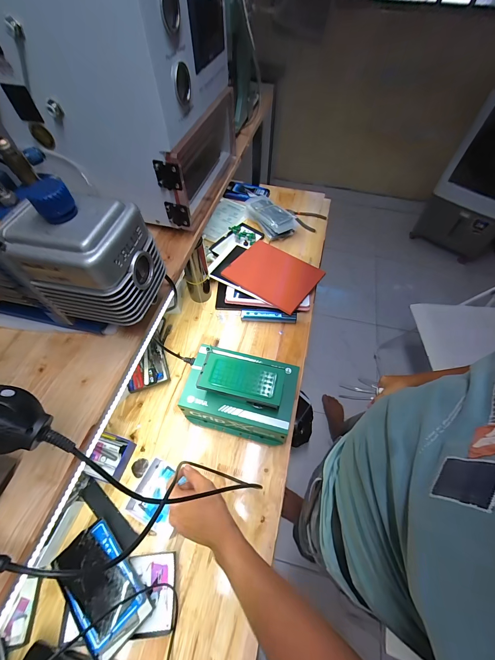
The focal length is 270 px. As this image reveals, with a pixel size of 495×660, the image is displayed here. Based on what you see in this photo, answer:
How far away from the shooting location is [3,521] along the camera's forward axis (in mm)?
282

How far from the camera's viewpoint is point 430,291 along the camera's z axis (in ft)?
5.910

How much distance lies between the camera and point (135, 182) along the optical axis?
44.4 cm

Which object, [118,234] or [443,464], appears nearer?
[443,464]

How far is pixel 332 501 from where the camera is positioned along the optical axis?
42.2 cm

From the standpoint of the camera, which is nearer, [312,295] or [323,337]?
[312,295]

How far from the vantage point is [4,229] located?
27.9cm

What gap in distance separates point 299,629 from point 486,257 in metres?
1.958

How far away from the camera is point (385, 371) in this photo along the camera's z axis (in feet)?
4.646

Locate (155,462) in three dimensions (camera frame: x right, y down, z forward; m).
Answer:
(-0.186, 0.268, 0.555)

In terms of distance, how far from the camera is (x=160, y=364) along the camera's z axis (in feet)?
2.189

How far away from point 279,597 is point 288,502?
2.901ft

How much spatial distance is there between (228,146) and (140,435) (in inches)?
25.75

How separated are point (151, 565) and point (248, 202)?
3.221 ft

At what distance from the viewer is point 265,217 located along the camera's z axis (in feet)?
2.945

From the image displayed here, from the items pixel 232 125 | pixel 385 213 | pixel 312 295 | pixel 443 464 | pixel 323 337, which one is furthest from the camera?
pixel 385 213

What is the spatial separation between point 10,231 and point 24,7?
0.233 m

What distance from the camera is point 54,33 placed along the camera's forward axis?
297mm

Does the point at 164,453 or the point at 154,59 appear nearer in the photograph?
the point at 154,59

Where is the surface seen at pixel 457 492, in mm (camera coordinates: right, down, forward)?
(149, 115, 195)

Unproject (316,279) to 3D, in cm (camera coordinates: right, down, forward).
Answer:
(19.4, -14.1, 77.7)

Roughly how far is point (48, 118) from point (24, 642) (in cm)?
78.6

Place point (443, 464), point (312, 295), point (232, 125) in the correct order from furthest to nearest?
point (312, 295)
point (232, 125)
point (443, 464)
